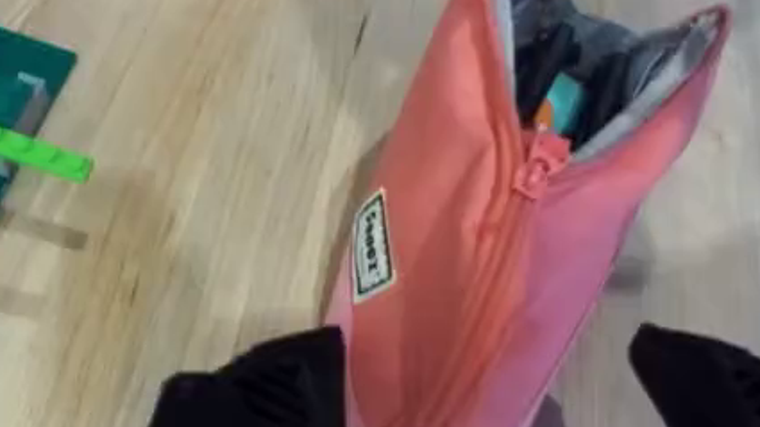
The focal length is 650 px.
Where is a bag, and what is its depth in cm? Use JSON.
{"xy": [496, 217], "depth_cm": 18.0}
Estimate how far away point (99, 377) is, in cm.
22.1
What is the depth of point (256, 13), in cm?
30.9
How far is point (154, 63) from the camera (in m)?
0.281
